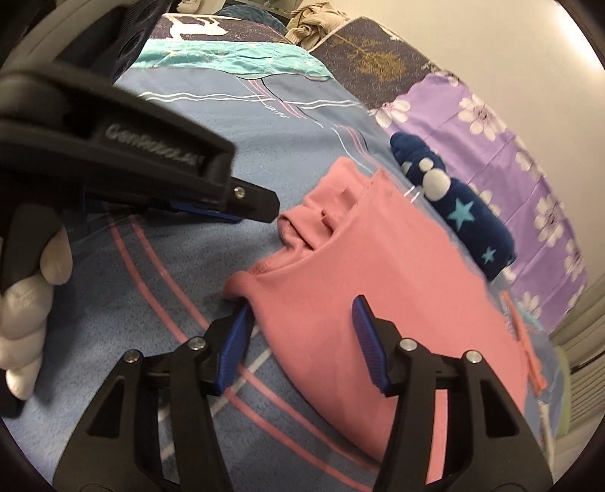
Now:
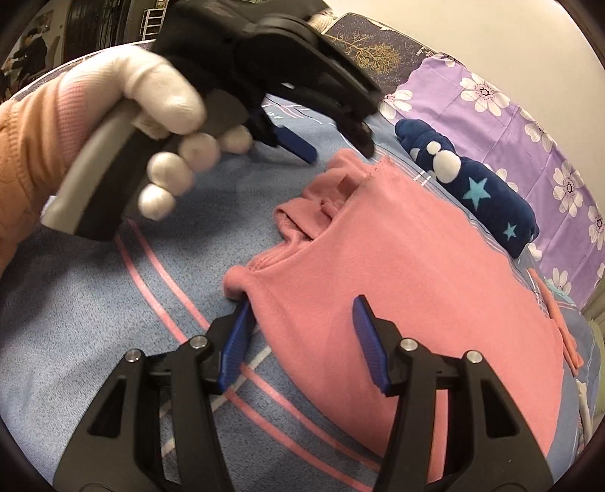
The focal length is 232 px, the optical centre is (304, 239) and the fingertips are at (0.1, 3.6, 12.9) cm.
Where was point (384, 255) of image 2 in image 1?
[376, 267]
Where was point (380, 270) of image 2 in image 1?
[372, 281]
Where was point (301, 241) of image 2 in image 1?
[303, 249]
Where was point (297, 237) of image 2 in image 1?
[300, 245]
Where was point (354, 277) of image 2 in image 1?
[350, 287]
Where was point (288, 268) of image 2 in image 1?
[290, 275]
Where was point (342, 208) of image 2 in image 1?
[343, 221]
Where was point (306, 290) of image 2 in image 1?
[306, 296]
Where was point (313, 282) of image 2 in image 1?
[313, 289]
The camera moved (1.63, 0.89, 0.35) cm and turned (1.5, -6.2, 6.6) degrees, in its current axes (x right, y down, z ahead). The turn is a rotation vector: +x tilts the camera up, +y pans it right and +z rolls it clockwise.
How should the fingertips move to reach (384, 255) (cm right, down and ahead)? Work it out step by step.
Same point in image 1: (376, 267)
Lens distortion: small
Corrected for the turn = (376, 267) rotated by (-1.5, 6.2, -6.6) degrees = (408, 264)
Shift in x = 408 − 384 = 24 px
Pixels from centre = 408 − 304 = 104 px
Depth = (focal length × move right − pixels from centre × move ahead) / shift = (232 × 1.63 − 104 × 0.35) / 24 = (378.16 − 36.4) / 24 = 341.76 / 24 = 14.2 cm
Right of the camera ≈ 5.1 cm
Down from the camera ≈ 1.1 cm
Offset = (right, down, depth) − fingertips = (5.1, 1.1, 14.2) − (0.1, 3.6, 12.9) = (5.0, -2.5, 1.3) cm
If I closed now, would that point be between the fingertips? no
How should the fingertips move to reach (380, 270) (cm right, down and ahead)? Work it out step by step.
Same point in image 1: (372, 281)
Lens distortion: small
Corrected for the turn = (372, 281) rotated by (-1.5, 6.2, -6.6) degrees = (406, 279)
Shift in x = 406 − 380 = 26 px
Pixels from centre = 406 − 304 = 102 px
Depth = (focal length × move right − pixels from centre × move ahead) / shift = (232 × 1.63 − 102 × 0.35) / 26 = (378.16 − 35.7) / 26 = 342.46 / 26 = 13.2 cm
Right of the camera ≈ 4.5 cm
Down from the camera ≈ 1.9 cm
Offset = (right, down, depth) − fingertips = (4.5, 1.9, 13.2) − (0.1, 3.6, 12.9) = (4.4, -1.7, 0.3) cm
If I closed now, would that point be between the fingertips? maybe
